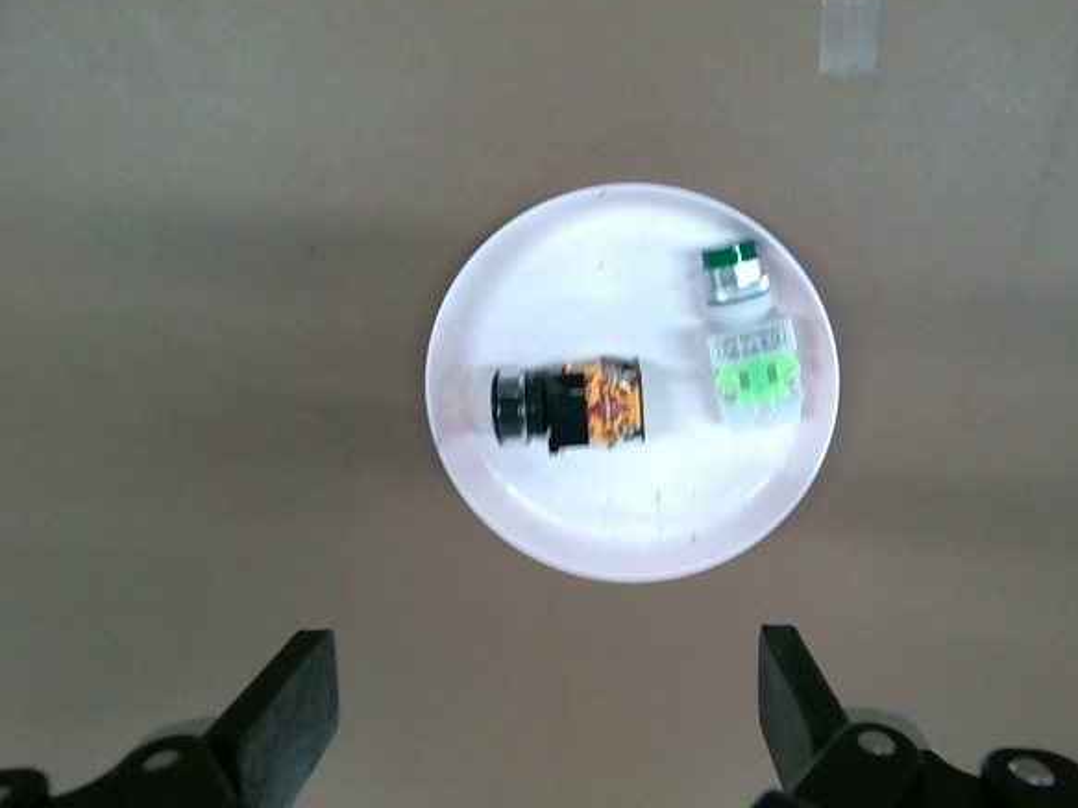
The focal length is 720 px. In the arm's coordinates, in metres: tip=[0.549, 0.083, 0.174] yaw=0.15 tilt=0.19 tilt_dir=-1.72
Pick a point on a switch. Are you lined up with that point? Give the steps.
Switch: at (570, 405)
Going straight down, the gripper lands at: (593, 418)
Gap right in the picture ≈ -0.009 m
Gap up in the picture ≈ 0.006 m
Picture right, in the arm's axes = (cos(yaw), sin(yaw)) = (cos(0.15), sin(0.15)) = (0.989, 0.149)
Picture up, in the arm's axes = (-sin(yaw), cos(yaw)) = (-0.149, 0.989)
Move = gap right · picture right + gap up · picture up = -0.009 · (0.989, 0.149) + 0.006 · (-0.149, 0.989) = (-0.010, 0.005) m
New position = tip + move = (0.549, 0.083) + (-0.010, 0.005) = (0.539, 0.088) m
Length of the move = √((-0.010)² + 0.005²) = 0.011 m
Lined up (within 0.02 m)? 0.011 < 0.02, so yes
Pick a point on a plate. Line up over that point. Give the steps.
Plate: at (555, 274)
Going straight down, the gripper lands at: (593, 418)
Gap right in the picture ≈ -0.017 m
Gap up in the picture ≈ 0.059 m
Picture right, in the arm's axes = (cos(yaw), sin(yaw)) = (cos(0.15), sin(0.15)) = (0.989, 0.149)
Picture up, in the arm's axes = (-sin(yaw), cos(yaw)) = (-0.149, 0.989)
Move = gap right · picture right + gap up · picture up = -0.017 · (0.989, 0.149) + 0.059 · (-0.149, 0.989) = (-0.026, 0.056) m
New position = tip + move = (0.549, 0.083) + (-0.026, 0.056) = (0.523, 0.139) m
Length of the move = √((-0.026)² + 0.056²) = 0.062 m
Lined up to begin with (within 0.02 m)? 0.062 ≥ 0.02, so no
